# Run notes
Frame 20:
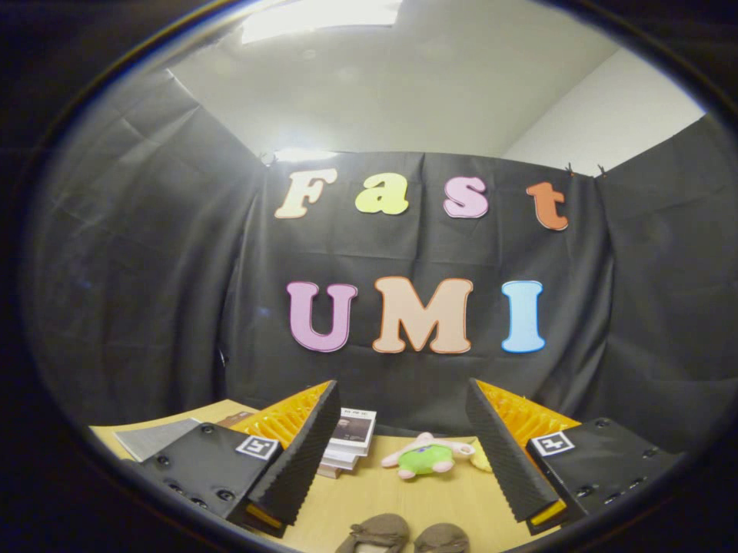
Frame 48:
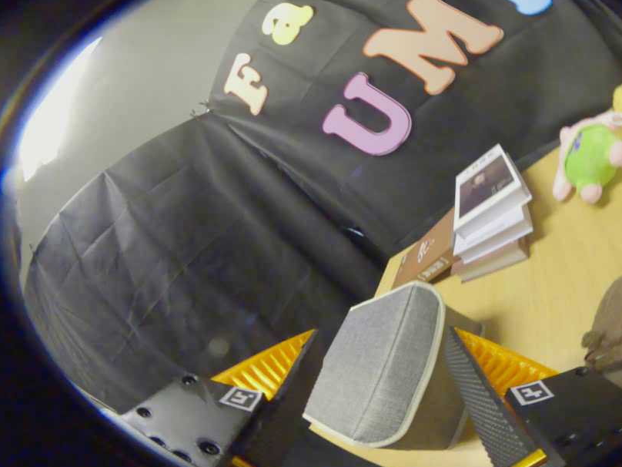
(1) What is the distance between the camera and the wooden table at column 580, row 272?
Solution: approximately 19.7 cm
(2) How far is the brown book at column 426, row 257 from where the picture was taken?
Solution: approximately 57.1 cm
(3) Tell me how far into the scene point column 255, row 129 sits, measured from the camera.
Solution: approximately 118.8 cm
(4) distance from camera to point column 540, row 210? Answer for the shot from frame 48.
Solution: approximately 35.5 cm
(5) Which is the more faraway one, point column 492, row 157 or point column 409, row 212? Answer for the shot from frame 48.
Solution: point column 409, row 212
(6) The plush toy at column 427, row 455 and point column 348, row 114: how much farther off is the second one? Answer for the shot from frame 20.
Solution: approximately 169.5 cm
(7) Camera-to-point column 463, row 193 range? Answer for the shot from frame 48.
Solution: approximately 53.0 cm
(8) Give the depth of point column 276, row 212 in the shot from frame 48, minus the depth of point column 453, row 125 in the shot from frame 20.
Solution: -105.6 cm
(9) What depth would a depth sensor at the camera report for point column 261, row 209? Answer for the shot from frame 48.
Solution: approximately 112.6 cm
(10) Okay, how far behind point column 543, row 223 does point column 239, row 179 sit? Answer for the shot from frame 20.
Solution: approximately 29.1 cm
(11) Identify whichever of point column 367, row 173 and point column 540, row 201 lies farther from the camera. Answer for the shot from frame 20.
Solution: point column 367, row 173
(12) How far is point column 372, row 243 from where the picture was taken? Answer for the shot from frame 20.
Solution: approximately 106.3 cm
